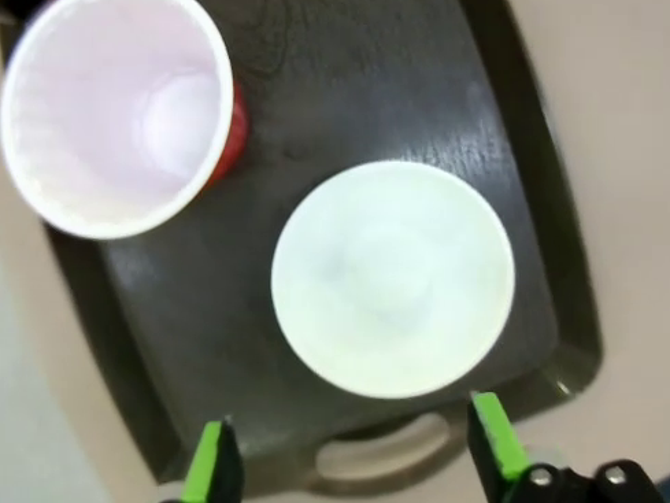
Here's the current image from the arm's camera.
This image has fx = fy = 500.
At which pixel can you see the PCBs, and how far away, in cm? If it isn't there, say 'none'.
none

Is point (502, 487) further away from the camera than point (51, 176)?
no

